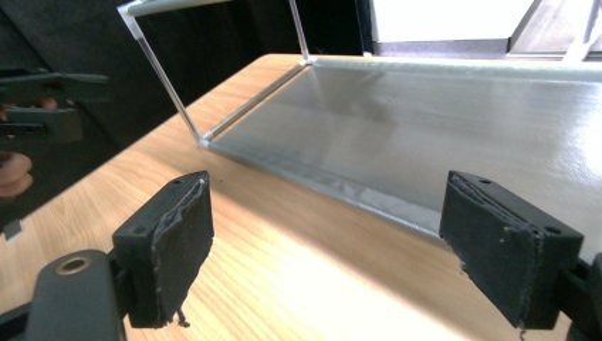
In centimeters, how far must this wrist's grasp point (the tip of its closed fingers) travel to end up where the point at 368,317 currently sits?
14.7

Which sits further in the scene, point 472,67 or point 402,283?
point 472,67

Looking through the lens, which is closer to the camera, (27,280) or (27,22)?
(27,280)

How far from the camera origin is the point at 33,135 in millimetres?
220

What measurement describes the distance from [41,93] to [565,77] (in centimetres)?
52.3

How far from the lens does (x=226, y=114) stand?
21.06 inches

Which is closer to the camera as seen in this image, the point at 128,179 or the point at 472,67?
the point at 472,67

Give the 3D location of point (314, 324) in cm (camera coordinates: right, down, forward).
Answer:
(1.0, 11.2, 22.4)

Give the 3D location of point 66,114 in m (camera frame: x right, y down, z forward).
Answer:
(-0.169, -0.040, 0.221)

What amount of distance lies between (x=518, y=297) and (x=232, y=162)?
0.377 meters

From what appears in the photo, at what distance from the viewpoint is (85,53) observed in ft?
3.602

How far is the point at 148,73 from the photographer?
126.1 centimetres

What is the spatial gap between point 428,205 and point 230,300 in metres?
0.188

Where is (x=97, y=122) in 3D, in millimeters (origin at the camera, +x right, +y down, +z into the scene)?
(-779, -181, 1176)

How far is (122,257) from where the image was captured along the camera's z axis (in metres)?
0.064

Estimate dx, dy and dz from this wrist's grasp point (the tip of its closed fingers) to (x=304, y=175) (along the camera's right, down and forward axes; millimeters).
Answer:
(-4, -1, 235)

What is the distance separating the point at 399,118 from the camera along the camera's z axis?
0.371 meters

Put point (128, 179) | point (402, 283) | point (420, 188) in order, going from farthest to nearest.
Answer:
point (128, 179)
point (420, 188)
point (402, 283)

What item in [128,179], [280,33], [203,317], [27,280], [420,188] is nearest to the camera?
[203,317]

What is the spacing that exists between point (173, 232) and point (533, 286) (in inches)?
3.10

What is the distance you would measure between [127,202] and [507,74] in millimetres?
518

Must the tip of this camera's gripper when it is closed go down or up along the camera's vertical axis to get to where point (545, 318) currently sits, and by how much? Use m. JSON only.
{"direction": "down", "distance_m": 0.026}

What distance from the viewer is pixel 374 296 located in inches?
8.86

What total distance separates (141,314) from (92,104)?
134.6 cm

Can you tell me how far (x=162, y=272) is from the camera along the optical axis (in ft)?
0.217

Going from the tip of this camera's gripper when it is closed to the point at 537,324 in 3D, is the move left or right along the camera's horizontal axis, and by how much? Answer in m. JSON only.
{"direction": "right", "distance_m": 0.043}

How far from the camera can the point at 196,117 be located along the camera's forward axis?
0.569m
